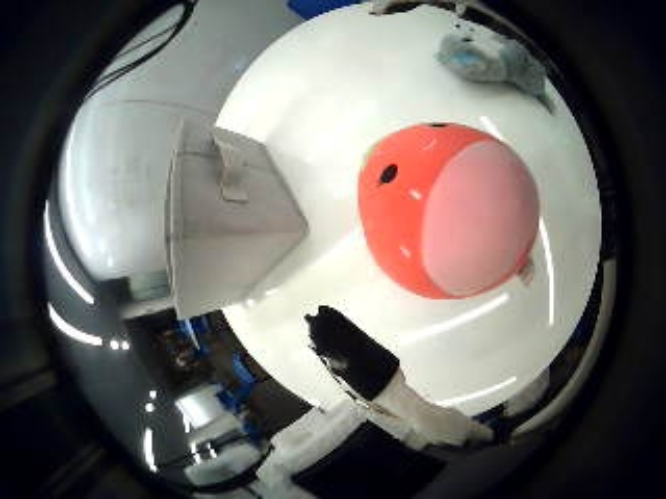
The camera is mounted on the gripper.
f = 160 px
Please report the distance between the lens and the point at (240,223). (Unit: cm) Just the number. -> 13.3
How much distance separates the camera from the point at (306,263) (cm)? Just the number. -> 22.7
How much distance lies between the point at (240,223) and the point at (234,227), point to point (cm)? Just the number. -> 0.9
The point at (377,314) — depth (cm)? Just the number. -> 17.6
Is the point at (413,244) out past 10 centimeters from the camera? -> no
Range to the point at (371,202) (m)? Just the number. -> 0.086
